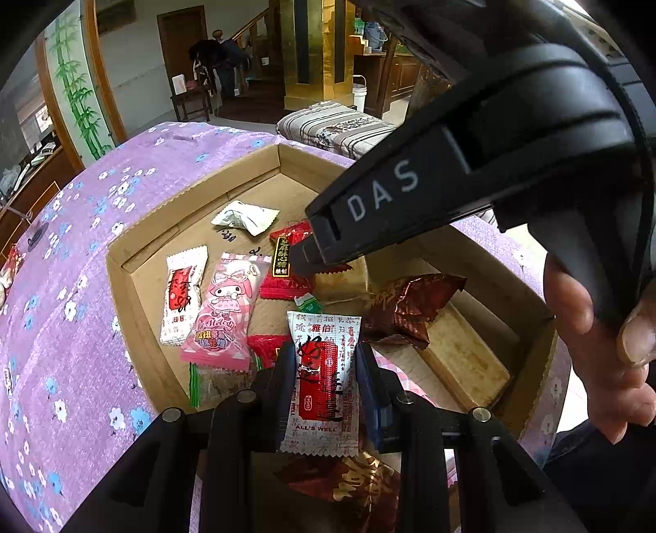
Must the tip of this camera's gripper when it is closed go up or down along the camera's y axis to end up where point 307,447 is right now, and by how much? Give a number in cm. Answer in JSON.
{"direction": "down", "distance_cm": 4.1}

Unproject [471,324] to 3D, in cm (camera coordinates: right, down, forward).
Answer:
(10.5, 3.0, 15.6)

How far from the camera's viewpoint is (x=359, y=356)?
10.9 centimetres

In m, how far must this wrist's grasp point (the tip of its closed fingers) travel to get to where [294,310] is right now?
0.042

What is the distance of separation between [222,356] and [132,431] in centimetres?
10.8

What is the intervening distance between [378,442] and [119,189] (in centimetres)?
45.5

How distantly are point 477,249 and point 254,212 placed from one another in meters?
0.173

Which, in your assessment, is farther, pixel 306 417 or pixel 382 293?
pixel 382 293

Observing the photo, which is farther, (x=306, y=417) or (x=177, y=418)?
(x=306, y=417)

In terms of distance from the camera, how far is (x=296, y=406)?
0.106 m

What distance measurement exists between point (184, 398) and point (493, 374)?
194 mm

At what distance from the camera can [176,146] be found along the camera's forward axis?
1.131 ft

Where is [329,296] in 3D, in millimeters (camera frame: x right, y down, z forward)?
(3, 9, 162)

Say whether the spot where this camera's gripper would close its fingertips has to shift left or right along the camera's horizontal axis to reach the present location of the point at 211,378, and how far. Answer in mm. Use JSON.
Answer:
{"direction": "left", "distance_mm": 61}

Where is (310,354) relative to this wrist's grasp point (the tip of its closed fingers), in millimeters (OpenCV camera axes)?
(-6, -1, -15)

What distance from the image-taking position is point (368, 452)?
9.8 centimetres

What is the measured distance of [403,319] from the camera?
0.399 ft

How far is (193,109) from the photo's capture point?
7.748ft

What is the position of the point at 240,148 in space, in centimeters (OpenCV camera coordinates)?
(-11.6, -18.5, 29.9)

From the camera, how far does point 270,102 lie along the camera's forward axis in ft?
6.702

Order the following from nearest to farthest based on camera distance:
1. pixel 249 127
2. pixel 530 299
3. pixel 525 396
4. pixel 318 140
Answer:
1. pixel 525 396
2. pixel 530 299
3. pixel 318 140
4. pixel 249 127

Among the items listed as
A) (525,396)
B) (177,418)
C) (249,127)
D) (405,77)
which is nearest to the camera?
(177,418)

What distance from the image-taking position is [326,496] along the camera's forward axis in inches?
3.33

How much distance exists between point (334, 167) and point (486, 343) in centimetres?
19.0

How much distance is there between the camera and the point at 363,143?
23.57 inches

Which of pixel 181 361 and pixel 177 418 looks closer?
pixel 177 418

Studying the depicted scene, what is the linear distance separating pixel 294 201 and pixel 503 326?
0.213m
